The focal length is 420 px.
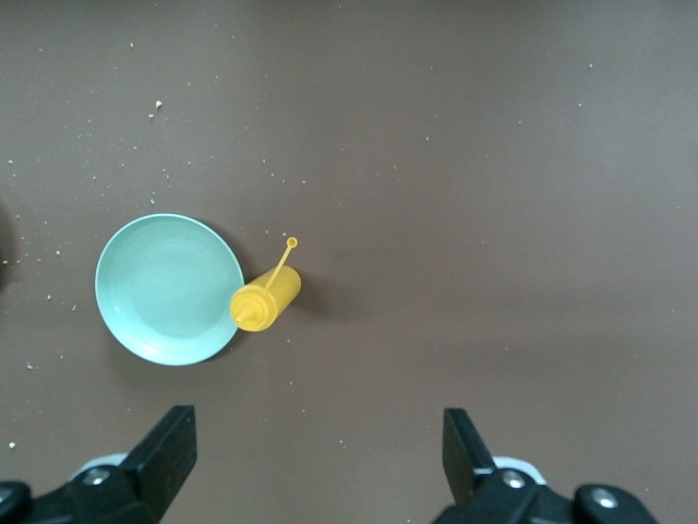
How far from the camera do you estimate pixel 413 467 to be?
582 millimetres

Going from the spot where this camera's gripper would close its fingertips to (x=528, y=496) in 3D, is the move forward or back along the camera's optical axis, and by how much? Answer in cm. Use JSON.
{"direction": "back", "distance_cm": 6.6}

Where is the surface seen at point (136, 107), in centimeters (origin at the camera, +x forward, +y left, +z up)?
(53.4, 27.4, 19.9)

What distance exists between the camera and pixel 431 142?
20.54 inches

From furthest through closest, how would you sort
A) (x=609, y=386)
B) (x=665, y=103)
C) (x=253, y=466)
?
(x=253, y=466)
(x=609, y=386)
(x=665, y=103)

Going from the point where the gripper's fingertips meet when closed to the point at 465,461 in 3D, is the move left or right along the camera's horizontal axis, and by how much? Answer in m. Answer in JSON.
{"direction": "right", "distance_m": 0.043}

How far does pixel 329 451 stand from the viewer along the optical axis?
586 mm

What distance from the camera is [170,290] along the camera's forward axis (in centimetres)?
56.0

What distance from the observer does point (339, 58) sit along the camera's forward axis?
1.687ft

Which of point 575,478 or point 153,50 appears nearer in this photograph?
point 153,50

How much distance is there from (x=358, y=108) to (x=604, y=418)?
519 mm

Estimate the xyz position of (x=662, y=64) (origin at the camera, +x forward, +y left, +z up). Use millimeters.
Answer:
(497, -369, 236)

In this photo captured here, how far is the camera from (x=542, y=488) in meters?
0.102

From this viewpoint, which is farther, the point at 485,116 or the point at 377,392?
the point at 377,392

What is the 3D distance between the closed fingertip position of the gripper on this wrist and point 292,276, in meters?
0.364

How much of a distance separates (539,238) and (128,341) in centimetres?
54.8

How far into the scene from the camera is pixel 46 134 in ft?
1.787

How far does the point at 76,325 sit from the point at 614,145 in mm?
742

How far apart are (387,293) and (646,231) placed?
0.332 metres

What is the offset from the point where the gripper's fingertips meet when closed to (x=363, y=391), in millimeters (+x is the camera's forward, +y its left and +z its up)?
(407, -27, -112)

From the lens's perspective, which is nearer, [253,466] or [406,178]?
[406,178]

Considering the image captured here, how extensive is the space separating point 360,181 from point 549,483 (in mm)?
483

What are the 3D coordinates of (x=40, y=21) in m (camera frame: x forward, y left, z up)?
(0.526, 0.390, 0.304)

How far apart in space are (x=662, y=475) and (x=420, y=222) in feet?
1.561

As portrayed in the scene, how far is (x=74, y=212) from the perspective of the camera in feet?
1.828

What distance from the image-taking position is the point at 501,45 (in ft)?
1.651

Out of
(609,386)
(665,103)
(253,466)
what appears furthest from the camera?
(253,466)
